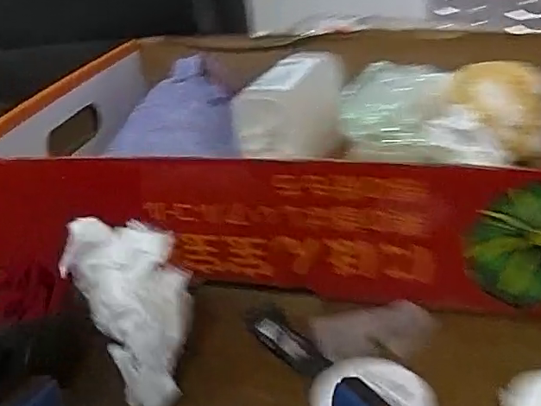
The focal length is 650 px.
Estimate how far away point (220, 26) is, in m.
0.559
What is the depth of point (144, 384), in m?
0.231
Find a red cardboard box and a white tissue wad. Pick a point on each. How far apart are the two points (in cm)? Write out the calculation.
Red cardboard box: pixel (437, 236), depth ≈ 23.7 cm
White tissue wad: pixel (135, 294), depth ≈ 23.7 cm
Gap in the image plane ≈ 11.8 cm
Depth gap = 23.7 − 23.7 = 0.0 cm
Total distance = √(gap in the image plane² + depth gap²) = √(11.8² + 0.0²) = 11.8 cm
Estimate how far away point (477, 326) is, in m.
0.244
